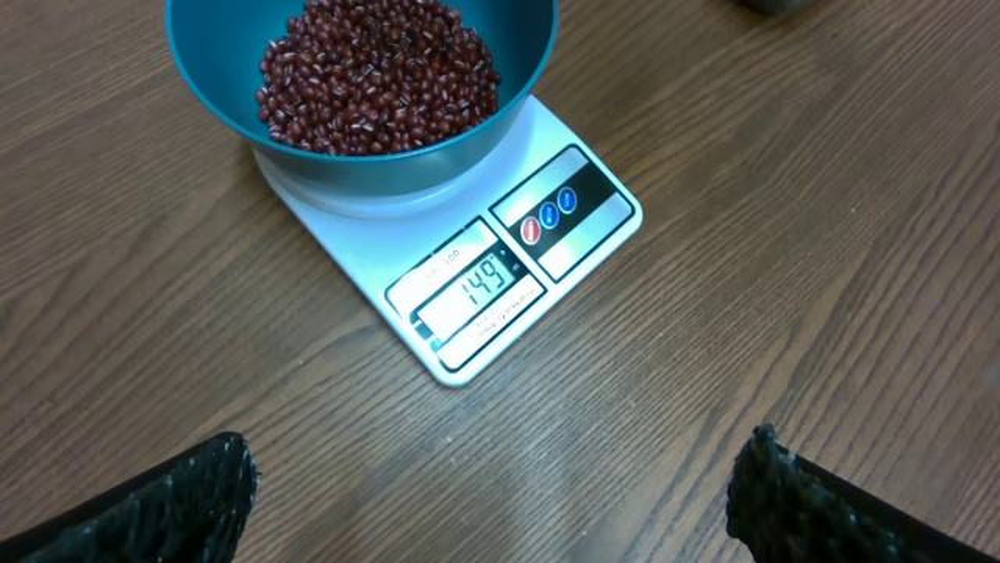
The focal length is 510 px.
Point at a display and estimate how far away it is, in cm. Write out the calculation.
Location: (485, 280)
Edges: (428, 328), (503, 264)
Apparent span = sqrt((503 - 428)^2 + (328 - 264)^2) = 99 px
True span: about 5.2 cm
Distance = focal length * true span / apparent span = 510 * 5.2 / 99 = 26.8 cm
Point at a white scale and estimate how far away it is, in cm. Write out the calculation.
Location: (466, 252)
Edges: (351, 278), (547, 110)
Apparent span = sqrt((547 - 351)^2 + (278 - 110)^2) = 258 px
True span: about 14.9 cm
Distance = focal length * true span / apparent span = 510 * 14.9 / 258 = 29.5 cm
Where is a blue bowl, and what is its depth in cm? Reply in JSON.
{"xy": [221, 30], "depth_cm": 24.0}
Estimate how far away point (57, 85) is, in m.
0.312
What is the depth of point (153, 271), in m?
0.276
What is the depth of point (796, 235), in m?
0.311
